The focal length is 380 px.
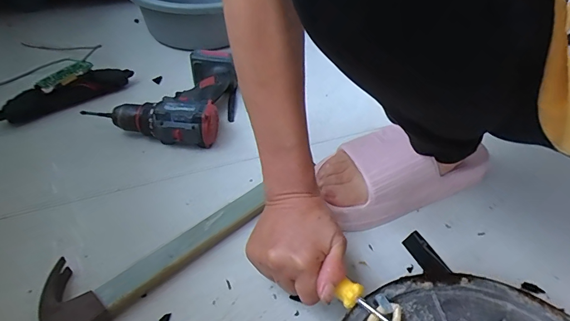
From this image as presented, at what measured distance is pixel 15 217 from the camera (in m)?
0.441

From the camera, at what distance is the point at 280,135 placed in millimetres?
347

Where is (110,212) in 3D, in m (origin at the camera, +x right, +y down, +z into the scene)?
(-0.209, 0.062, 0.461)

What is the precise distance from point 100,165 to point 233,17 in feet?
1.007

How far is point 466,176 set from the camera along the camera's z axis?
0.512m

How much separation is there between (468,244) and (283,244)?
0.248m

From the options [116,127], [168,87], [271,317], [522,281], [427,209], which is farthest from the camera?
[168,87]

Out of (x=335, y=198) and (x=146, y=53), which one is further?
(x=146, y=53)

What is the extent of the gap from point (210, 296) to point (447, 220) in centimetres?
29.5

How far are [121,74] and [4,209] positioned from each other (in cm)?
30.1

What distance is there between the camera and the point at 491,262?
0.436m

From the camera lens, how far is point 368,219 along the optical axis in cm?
45.2

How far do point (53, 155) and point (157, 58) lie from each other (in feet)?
0.961

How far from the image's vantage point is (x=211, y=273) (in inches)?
15.77

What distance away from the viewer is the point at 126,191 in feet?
1.595

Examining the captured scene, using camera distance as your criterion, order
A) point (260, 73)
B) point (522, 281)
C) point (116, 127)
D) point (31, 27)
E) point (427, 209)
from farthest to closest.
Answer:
1. point (31, 27)
2. point (116, 127)
3. point (427, 209)
4. point (522, 281)
5. point (260, 73)

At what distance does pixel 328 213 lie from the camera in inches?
14.38

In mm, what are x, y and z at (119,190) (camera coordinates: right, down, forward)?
(-208, 38, 485)

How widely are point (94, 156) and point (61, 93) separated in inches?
5.64

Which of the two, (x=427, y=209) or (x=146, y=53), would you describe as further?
(x=146, y=53)

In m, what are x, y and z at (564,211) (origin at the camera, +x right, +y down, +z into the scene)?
(0.357, 0.065, 0.491)

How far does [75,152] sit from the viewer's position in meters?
0.532
